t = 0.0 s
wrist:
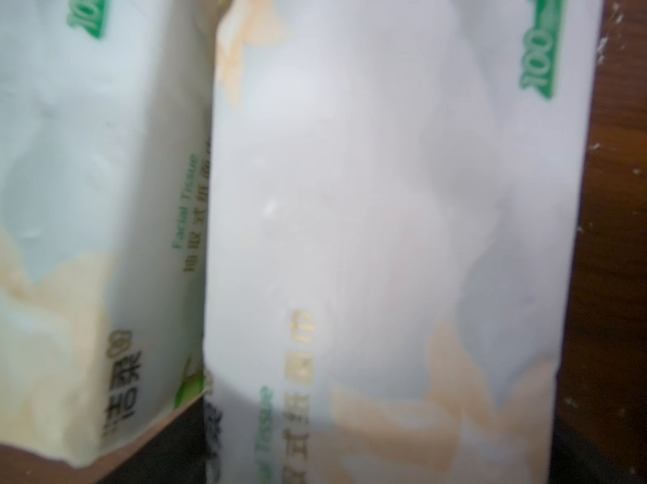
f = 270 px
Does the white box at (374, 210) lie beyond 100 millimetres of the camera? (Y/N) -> N.
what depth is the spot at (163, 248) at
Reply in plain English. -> The depth is 78 millimetres.
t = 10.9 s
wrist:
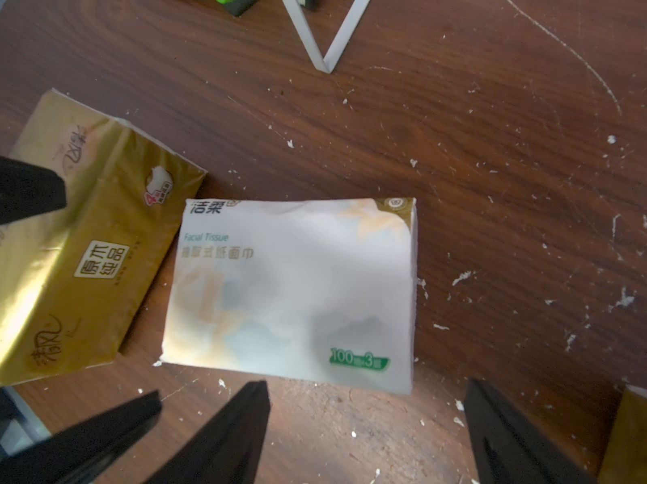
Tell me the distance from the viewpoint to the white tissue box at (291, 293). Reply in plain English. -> About 140 millimetres.
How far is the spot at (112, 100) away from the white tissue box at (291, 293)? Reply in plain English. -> Straight line: 310 millimetres.
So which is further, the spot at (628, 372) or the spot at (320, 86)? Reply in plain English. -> The spot at (320, 86) is deeper.
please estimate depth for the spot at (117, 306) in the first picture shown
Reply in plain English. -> I'd say 70 millimetres.
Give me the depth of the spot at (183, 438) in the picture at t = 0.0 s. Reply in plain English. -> The spot at (183, 438) in the picture at t = 0.0 s sits about 70 millimetres away.
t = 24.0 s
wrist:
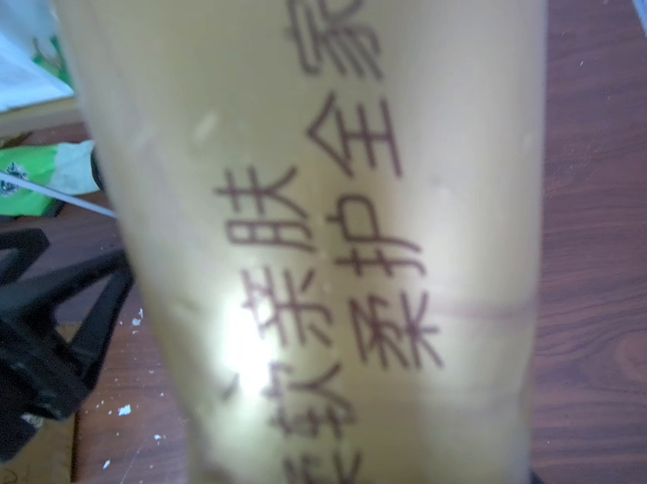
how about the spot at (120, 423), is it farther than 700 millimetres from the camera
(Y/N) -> N.
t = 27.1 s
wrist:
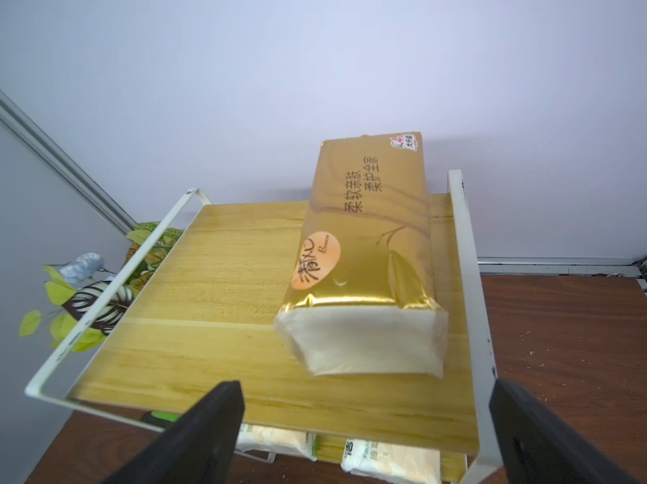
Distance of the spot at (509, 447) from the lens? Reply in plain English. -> Roughly 76 millimetres from the viewpoint.
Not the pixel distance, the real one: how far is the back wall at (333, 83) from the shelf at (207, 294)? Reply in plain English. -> Approximately 320 millimetres.
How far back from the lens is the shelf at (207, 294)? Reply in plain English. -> 246 millimetres.
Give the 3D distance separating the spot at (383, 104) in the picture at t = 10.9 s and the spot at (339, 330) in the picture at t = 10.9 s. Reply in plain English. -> About 165 millimetres.
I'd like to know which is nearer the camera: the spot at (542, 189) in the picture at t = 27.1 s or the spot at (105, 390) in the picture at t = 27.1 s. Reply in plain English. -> Pretty sure it's the spot at (105, 390) in the picture at t = 27.1 s.
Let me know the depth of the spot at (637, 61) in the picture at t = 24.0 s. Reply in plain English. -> I'd say 287 millimetres.
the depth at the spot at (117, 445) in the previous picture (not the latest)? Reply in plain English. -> About 318 millimetres.
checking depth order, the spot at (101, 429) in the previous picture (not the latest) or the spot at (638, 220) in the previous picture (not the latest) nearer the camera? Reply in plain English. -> The spot at (638, 220) in the previous picture (not the latest) is closer to the camera.
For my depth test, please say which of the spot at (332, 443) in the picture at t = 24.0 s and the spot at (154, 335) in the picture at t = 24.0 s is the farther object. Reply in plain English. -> The spot at (154, 335) in the picture at t = 24.0 s is further away.
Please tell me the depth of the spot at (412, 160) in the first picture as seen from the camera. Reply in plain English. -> 55 millimetres or so.
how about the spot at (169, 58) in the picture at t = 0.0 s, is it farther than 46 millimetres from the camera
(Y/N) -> Y.
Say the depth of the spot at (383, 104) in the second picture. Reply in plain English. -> About 210 millimetres from the camera.
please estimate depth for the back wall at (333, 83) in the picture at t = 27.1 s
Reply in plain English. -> 398 millimetres, roughly.
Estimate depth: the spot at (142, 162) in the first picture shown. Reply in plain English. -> Roughly 71 millimetres from the viewpoint.
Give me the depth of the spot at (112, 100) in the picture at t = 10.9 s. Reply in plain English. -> Around 312 millimetres.
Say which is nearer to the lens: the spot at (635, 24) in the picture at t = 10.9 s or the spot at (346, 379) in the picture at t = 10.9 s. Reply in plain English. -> The closer one is the spot at (346, 379) in the picture at t = 10.9 s.
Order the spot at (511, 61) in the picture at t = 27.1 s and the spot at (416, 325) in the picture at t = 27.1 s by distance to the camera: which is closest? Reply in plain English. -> The closer one is the spot at (416, 325) in the picture at t = 27.1 s.
